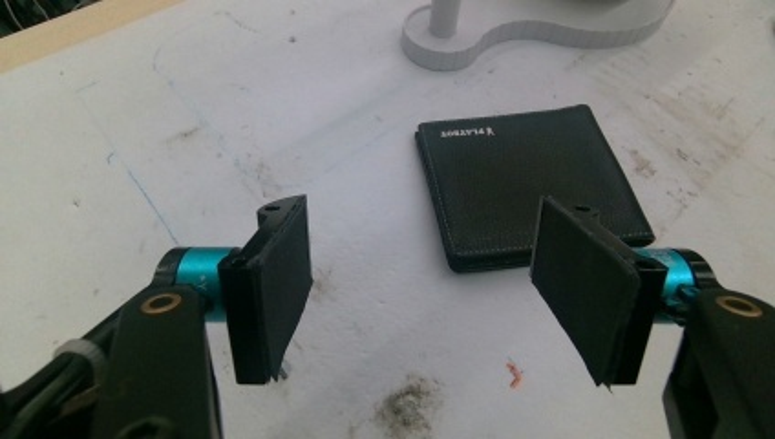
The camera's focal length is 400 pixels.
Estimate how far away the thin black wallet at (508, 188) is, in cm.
23.8
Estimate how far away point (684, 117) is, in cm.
27.4
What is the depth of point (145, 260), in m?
0.216
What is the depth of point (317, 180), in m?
0.242
